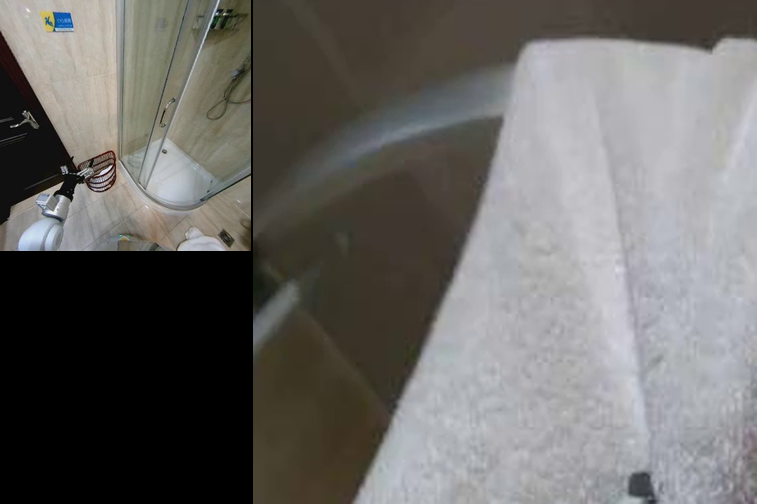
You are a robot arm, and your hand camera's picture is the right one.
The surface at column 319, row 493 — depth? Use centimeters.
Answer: about 99.7 centimetres
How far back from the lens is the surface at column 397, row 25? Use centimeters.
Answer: about 86.7 centimetres
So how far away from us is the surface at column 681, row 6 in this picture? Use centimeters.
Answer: about 73.2 centimetres
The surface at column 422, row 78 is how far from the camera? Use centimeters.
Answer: about 87.8 centimetres
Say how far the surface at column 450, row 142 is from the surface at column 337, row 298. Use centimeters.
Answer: about 64.0 centimetres
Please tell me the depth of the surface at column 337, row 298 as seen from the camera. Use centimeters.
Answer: about 104.3 centimetres
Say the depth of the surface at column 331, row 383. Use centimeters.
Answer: about 107.4 centimetres
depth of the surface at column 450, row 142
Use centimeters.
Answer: about 44.6 centimetres
